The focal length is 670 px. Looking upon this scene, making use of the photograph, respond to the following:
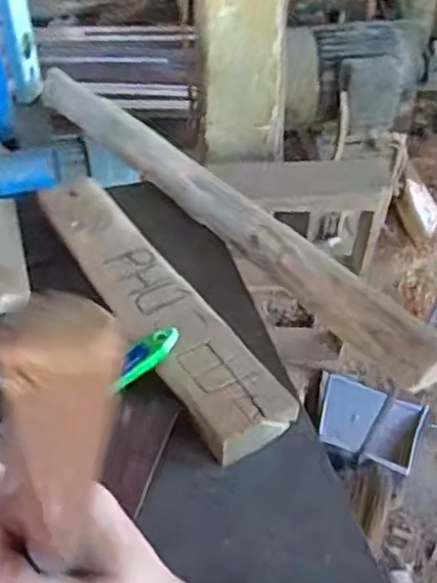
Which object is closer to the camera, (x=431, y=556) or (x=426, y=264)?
(x=431, y=556)

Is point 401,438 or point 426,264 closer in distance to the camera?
point 401,438

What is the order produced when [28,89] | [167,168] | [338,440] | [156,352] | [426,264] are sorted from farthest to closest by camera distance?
[426,264] > [338,440] > [28,89] > [167,168] > [156,352]

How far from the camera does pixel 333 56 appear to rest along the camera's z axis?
4.871 ft

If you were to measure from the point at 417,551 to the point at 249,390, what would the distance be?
0.93 metres

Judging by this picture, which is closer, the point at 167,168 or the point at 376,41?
the point at 167,168

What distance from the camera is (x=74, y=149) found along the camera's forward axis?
1.23 m

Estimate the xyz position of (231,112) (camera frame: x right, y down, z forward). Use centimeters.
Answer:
(2.1, -33.7, 127.6)

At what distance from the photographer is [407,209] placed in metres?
1.86

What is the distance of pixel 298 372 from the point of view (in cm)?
152.6

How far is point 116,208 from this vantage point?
0.73 m

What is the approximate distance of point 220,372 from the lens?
56.0cm

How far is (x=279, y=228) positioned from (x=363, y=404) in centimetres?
91.5

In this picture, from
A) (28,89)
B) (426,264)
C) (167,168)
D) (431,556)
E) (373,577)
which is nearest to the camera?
(373,577)

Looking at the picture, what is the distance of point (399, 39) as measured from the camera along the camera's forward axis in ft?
4.86

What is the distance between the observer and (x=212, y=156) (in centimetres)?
133.4

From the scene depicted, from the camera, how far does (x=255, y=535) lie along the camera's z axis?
1.584 ft

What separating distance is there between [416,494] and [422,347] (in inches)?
36.29

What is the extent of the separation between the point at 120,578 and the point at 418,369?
36.5 cm

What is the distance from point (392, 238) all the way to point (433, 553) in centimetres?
87.2

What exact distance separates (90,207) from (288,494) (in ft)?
1.23

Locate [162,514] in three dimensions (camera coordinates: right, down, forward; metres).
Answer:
(-0.042, 0.165, 0.491)

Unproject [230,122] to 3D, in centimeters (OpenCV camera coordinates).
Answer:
(1.9, -32.2, 128.6)
